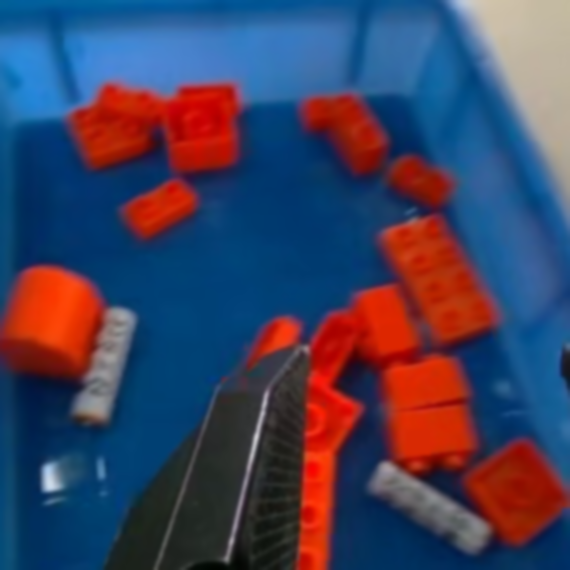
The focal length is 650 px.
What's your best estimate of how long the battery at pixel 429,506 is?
Approximately 4.9 cm.
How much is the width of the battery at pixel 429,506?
Just about 1.5 cm.
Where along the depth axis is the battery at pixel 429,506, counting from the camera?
About 23.7 cm from the camera.
